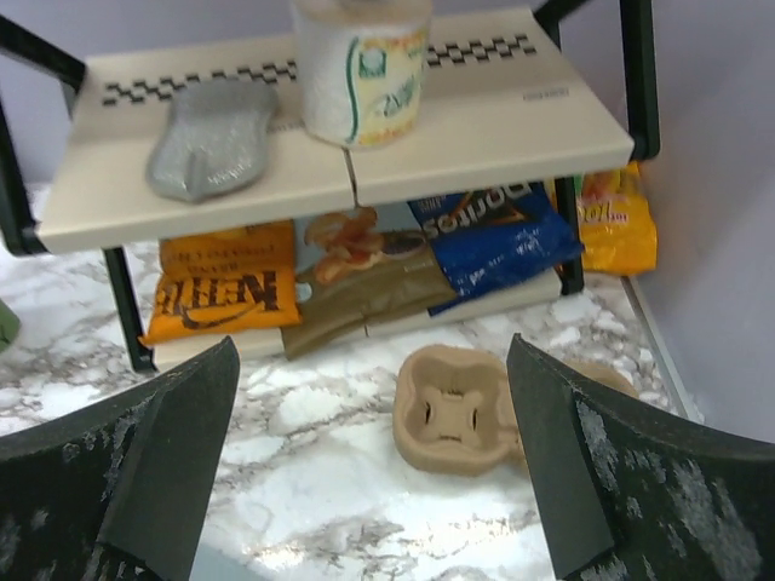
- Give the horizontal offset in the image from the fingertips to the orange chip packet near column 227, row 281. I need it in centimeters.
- left by 17.0 centimeters
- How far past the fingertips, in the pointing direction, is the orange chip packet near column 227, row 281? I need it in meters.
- 0.263 meters
